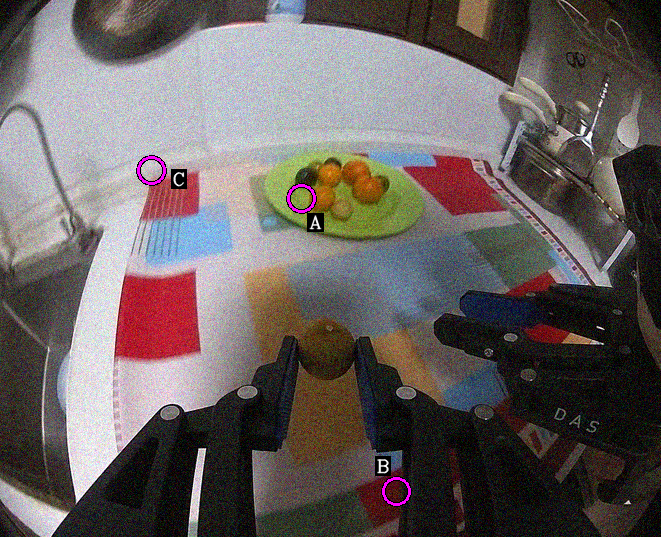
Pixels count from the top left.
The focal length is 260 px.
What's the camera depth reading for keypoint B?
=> 13 centimetres
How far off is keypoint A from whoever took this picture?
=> 34 centimetres
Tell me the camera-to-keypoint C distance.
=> 32 centimetres
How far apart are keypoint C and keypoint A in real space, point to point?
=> 25 centimetres
